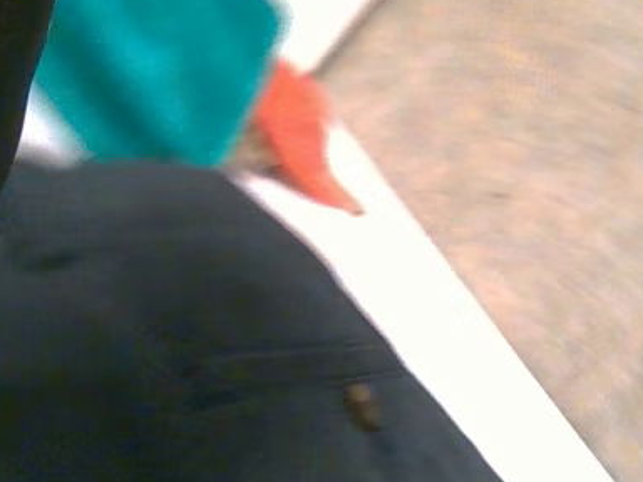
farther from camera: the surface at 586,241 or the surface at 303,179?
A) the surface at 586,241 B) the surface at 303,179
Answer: A)
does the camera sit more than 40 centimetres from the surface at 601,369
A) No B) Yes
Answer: B)
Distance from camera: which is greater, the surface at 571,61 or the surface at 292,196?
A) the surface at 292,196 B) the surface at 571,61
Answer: B)
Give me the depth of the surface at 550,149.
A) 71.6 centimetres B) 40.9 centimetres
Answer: A)
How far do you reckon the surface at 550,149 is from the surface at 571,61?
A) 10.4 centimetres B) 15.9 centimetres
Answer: A)
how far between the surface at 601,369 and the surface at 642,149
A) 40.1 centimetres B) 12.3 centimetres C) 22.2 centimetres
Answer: C)
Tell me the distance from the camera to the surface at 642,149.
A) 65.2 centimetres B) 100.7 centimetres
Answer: A)
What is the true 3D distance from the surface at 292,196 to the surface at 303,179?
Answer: 1.8 centimetres
